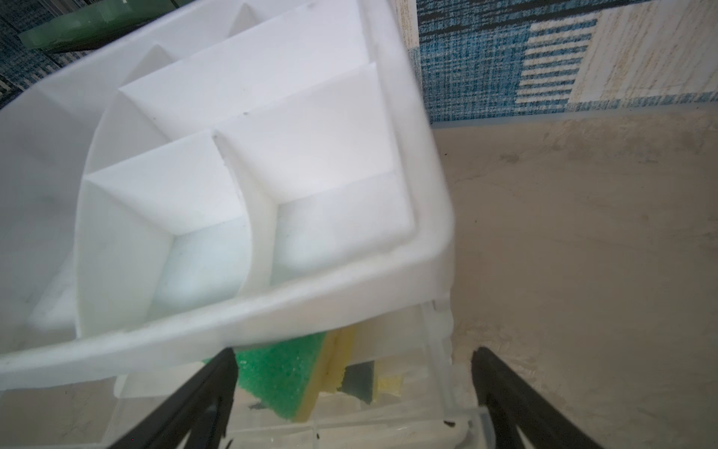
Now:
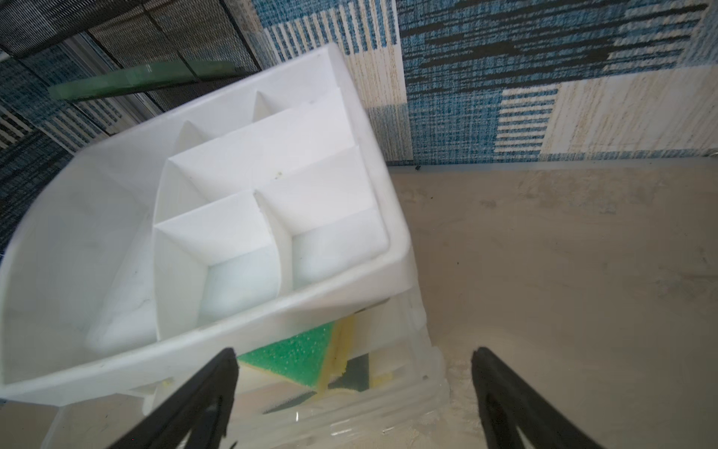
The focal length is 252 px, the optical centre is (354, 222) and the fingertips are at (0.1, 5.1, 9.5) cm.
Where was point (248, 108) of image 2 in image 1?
[228, 21]
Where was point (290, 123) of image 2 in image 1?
[278, 35]
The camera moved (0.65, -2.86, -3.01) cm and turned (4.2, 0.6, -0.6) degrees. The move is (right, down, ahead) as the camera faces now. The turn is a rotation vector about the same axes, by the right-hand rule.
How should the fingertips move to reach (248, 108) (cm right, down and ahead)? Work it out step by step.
In image 1: (228, 21)
Lens distortion: small
Without the rotation = (228, 21) rotated by (-4.2, -0.6, 0.6) degrees = (233, 47)
Parallax in y = 47 - 108 = -61 px
Pixels from centre = 47 - 222 = -175 px
Depth = (focal length × move down - pixels from centre × move ahead) / parallax = (252 × (-2.86) - (-175) × (-3.01)) / (-61) = (-720.72 - 526.75) / (-61) = -1247.47 / (-61) = 20.5 cm
Right of the camera ≈ -8.7 cm
Down from the camera ≈ -8.6 cm
Offset = (right, down, depth) - fingertips = (-8.7, -8.6, 20.5) - (0.1, 5.1, 9.5) = (-8.8, -13.7, 11.0) cm
Would closing now pinch that exact spot? no
